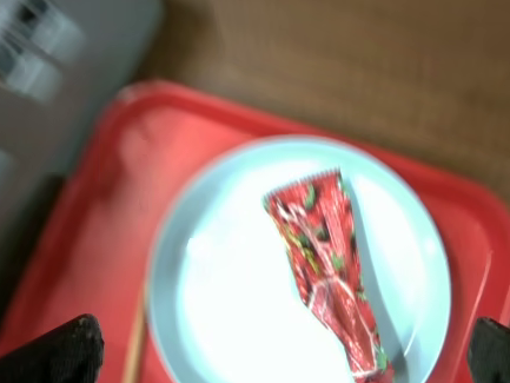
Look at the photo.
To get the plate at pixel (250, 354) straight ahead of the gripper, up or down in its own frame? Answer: down
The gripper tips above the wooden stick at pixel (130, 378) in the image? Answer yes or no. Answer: yes
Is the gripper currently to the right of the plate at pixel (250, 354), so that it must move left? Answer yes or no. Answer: yes
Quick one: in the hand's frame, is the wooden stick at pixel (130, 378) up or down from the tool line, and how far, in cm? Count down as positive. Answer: 14.6
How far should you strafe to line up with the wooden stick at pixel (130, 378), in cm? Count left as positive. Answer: 10.4
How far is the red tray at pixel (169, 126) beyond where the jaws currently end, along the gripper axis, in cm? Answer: 20.9
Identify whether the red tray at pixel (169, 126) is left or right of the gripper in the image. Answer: left
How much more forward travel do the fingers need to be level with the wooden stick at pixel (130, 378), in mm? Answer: 107
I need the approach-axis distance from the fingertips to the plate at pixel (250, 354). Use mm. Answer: 110
